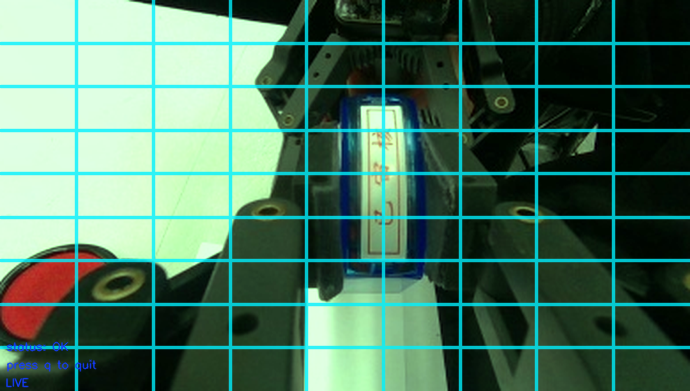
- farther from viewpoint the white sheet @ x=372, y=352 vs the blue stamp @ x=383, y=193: The white sheet.
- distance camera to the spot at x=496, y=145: 0.441 meters.
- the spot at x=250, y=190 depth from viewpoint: 0.315 meters.
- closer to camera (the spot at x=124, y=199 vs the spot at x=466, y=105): The spot at x=466, y=105.
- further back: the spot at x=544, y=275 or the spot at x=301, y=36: The spot at x=301, y=36.
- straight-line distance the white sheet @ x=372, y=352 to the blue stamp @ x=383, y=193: 0.168 meters.
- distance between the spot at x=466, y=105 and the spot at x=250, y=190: 0.202 meters.
